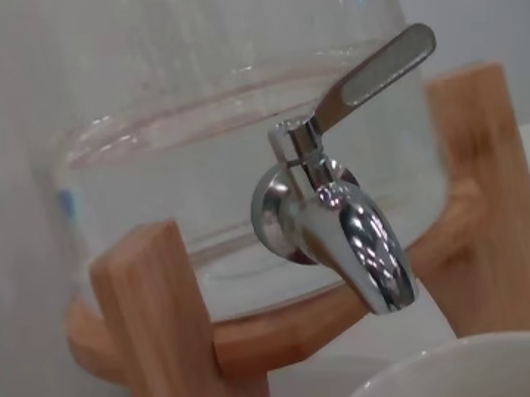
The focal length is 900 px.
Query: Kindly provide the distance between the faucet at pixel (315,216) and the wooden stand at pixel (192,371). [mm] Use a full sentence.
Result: The Euclidean distance from the faucet at pixel (315,216) to the wooden stand at pixel (192,371) measures 60 millimeters.
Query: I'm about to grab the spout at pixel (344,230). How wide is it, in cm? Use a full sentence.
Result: The estimated width of the spout at pixel (344,230) is 1.9 centimeters.
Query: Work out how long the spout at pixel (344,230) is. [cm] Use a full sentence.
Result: At full length, the spout at pixel (344,230) measures close to 3.7 centimeters.
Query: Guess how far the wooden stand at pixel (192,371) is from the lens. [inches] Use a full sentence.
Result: From where the picture was taken, the wooden stand at pixel (192,371) is about 10.3 inches away.
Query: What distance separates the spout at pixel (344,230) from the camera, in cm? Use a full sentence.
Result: In camera coordinates, the spout at pixel (344,230) has a depth of 23.9 centimeters.
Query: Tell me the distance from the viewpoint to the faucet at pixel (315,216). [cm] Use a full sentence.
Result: Along the camera's viewing axis, the faucet at pixel (315,216) is 24.6 centimeters out.
